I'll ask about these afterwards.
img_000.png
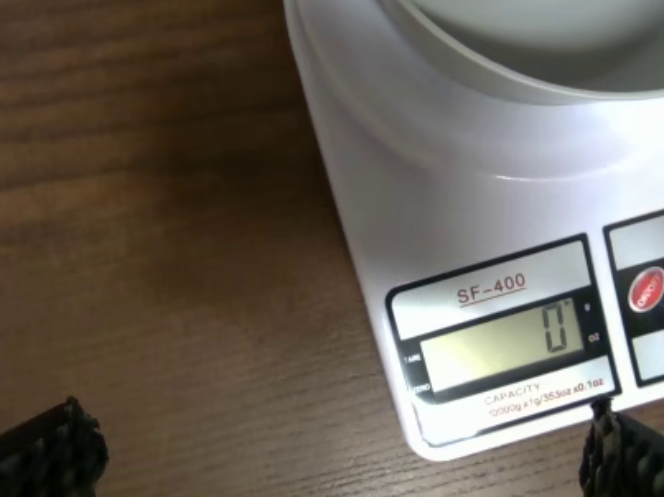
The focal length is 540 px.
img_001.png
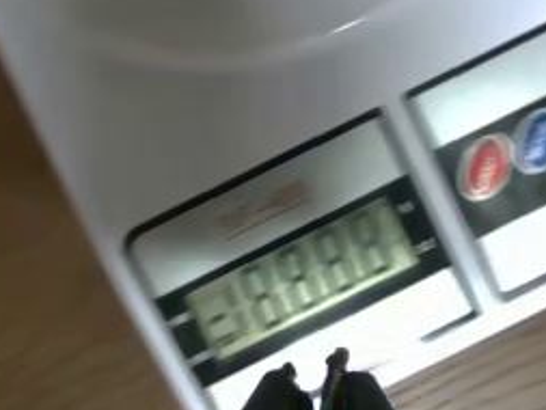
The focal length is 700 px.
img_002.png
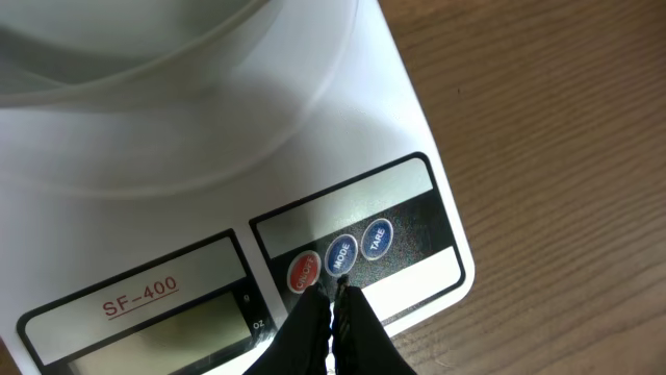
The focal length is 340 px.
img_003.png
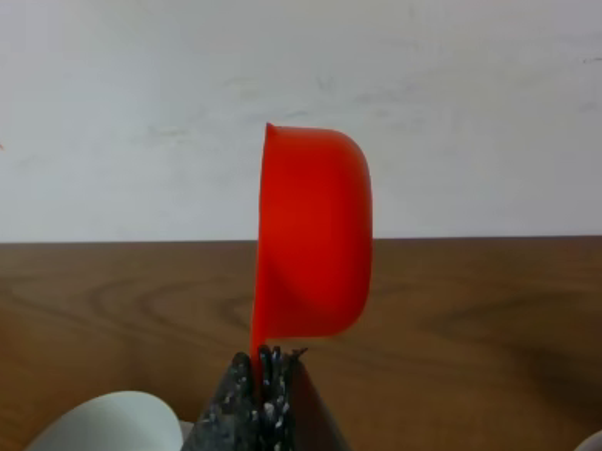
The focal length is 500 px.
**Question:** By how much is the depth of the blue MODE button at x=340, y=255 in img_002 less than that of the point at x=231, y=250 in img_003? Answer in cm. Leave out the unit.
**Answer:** 44.0

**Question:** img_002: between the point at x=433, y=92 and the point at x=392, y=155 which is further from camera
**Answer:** point at x=433, y=92

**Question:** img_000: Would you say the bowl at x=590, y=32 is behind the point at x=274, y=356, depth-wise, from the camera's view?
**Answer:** No

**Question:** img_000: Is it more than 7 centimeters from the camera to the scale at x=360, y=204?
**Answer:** Yes

